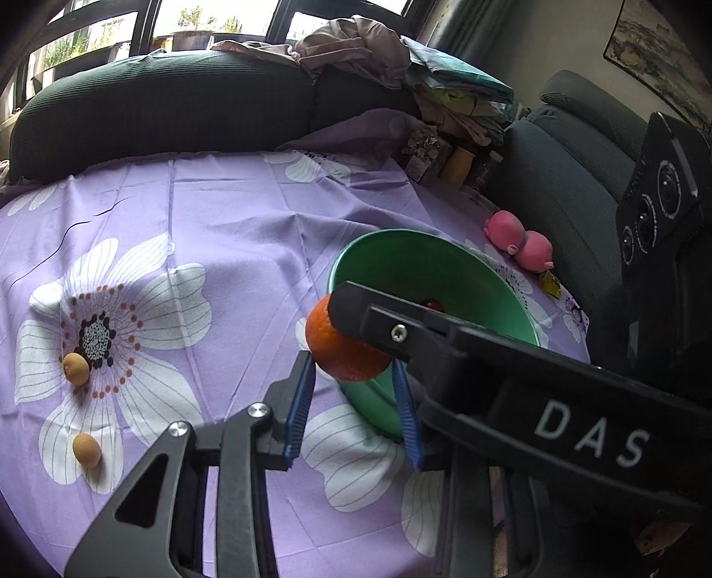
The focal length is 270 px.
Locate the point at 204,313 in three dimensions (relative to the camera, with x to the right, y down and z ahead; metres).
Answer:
(-0.128, 0.018, 0.204)

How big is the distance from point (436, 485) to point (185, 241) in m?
0.330

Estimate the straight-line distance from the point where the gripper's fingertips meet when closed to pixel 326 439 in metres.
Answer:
0.072

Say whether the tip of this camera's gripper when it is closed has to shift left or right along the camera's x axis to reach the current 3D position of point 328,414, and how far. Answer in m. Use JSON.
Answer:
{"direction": "left", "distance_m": 0.020}

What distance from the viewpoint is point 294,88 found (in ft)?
1.457

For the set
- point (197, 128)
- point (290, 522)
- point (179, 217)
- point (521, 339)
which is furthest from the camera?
point (197, 128)

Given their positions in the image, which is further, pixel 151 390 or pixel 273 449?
pixel 151 390

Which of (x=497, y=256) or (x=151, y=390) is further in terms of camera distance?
(x=497, y=256)

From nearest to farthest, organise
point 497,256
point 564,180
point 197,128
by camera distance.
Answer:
point 197,128
point 497,256
point 564,180

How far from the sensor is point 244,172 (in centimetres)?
38.8

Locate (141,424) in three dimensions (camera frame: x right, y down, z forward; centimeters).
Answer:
(-16.3, 10.1, 13.8)

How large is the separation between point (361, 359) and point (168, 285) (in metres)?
0.190

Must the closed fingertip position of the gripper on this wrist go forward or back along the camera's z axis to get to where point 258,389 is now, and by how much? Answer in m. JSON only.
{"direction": "forward", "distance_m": 0.048}

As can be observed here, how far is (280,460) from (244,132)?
0.563m

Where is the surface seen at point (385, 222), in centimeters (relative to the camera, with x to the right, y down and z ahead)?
(4.0, -9.8, 37.9)

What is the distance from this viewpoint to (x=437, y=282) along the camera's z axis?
30.0 cm

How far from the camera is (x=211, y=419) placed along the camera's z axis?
15.9 cm

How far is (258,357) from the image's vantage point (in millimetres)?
195

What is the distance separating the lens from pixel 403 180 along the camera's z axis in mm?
479

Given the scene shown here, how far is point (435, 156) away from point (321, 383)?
0.542m

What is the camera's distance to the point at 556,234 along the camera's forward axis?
56.6 cm

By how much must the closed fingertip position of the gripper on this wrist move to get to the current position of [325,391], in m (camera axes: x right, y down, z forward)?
(-0.022, 0.036, 0.053)

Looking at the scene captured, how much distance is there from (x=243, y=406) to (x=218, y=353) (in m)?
0.048

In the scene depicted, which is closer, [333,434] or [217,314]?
[333,434]

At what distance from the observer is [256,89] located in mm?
405

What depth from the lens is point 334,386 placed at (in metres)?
0.186

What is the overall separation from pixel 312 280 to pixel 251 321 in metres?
0.093
